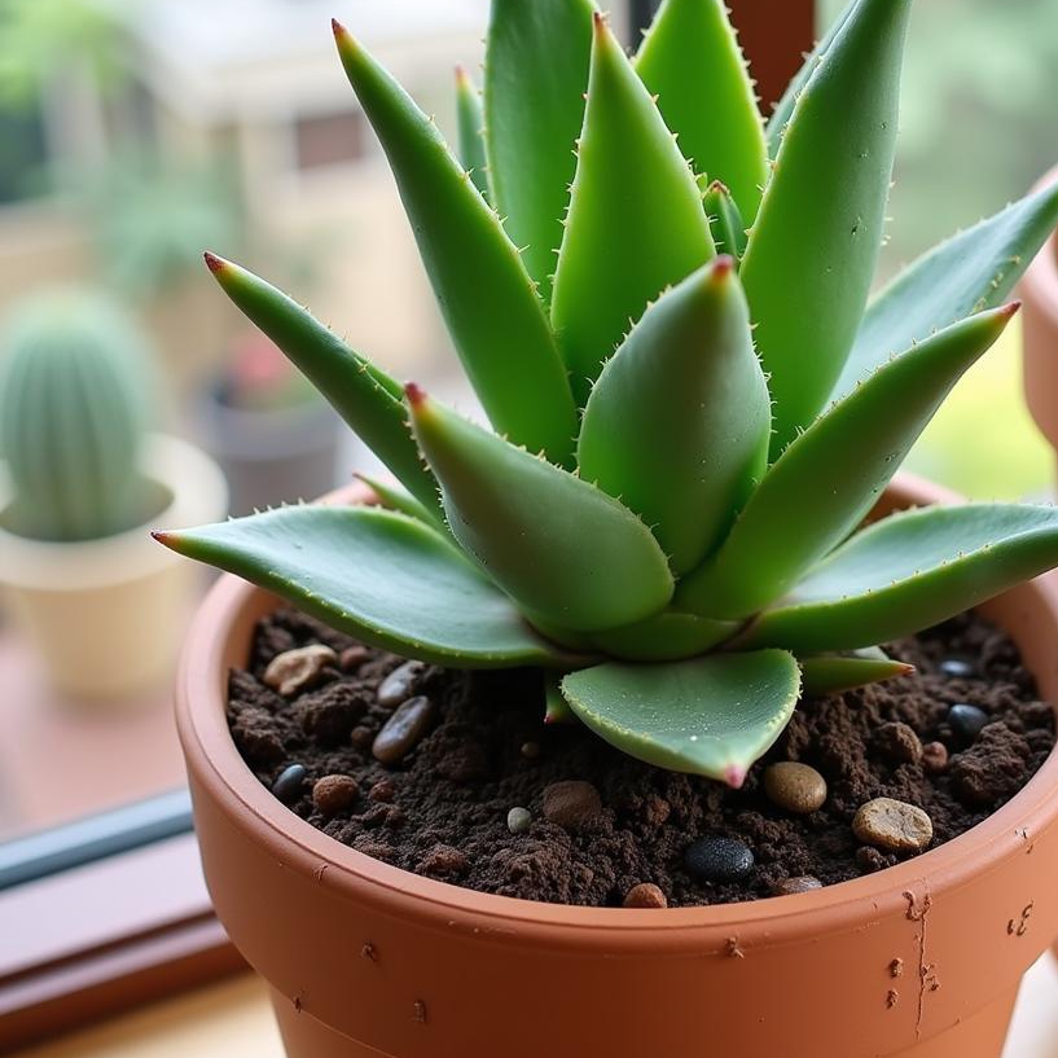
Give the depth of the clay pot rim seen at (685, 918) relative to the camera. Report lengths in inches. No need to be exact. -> 17
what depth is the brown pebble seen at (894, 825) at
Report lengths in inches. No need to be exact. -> 18
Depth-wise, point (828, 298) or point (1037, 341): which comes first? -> point (828, 298)
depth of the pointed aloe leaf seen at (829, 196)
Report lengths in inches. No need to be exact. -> 18
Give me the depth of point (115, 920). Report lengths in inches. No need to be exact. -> 25
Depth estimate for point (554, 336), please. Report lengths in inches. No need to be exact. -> 18
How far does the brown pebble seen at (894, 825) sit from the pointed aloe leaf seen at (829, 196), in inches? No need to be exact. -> 4
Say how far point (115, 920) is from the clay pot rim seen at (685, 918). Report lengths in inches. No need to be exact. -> 10
